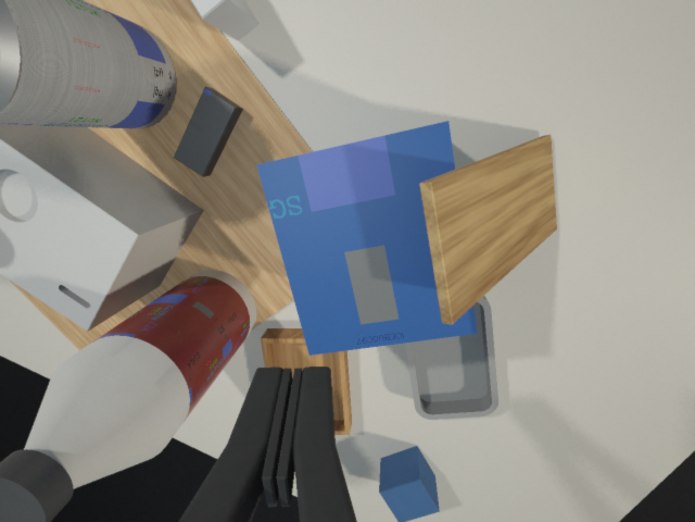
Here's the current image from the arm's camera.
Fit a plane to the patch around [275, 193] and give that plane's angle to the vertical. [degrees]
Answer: 90
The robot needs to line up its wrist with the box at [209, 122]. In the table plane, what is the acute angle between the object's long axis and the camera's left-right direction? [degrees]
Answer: 57
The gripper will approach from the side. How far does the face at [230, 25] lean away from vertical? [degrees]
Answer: 0
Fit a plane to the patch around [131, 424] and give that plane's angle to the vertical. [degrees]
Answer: 30
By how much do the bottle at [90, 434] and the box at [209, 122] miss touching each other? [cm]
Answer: 7.3
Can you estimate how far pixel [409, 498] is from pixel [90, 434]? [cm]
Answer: 24.1
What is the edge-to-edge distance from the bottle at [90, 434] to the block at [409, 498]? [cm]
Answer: 16.0
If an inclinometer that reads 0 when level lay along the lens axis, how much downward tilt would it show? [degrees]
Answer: 71
